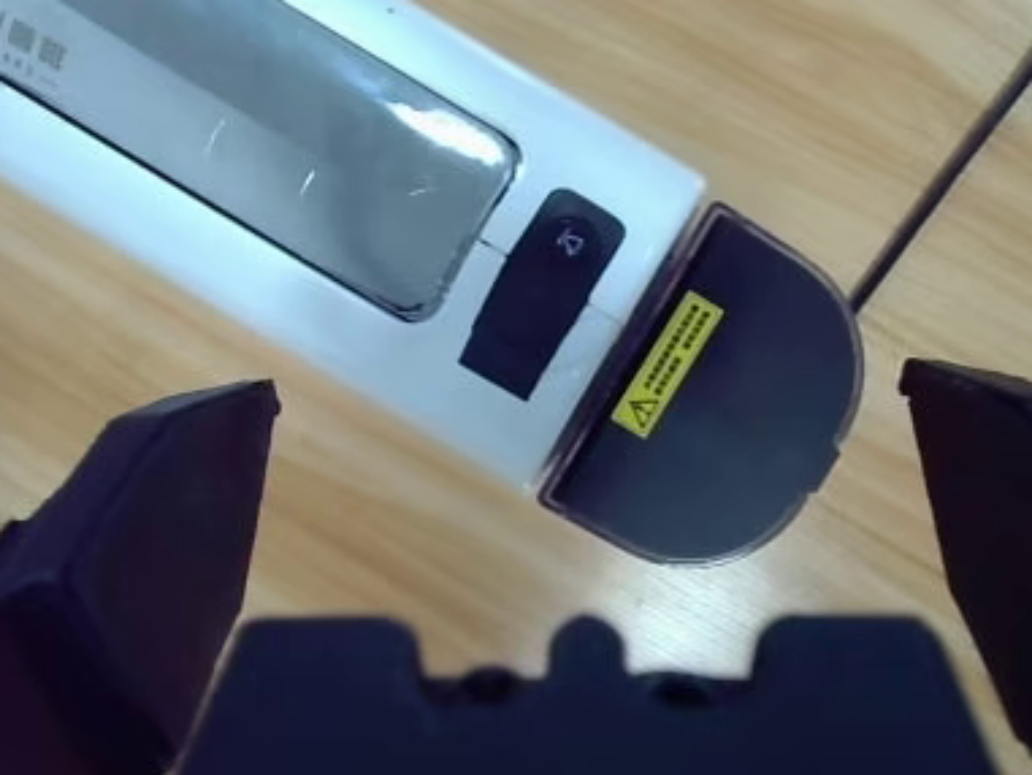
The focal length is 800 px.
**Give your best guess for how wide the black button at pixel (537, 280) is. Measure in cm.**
I'd put it at 2.0 centimetres.

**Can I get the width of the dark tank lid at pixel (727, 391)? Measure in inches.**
Just about 2.6 inches.

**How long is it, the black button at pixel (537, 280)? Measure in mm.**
It measures roughly 48 millimetres.

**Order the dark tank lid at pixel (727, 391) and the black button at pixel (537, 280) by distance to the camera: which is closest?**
The closer one is the black button.

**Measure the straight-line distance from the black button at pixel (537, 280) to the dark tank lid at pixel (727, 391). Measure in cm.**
Best guess: 7.9 centimetres.

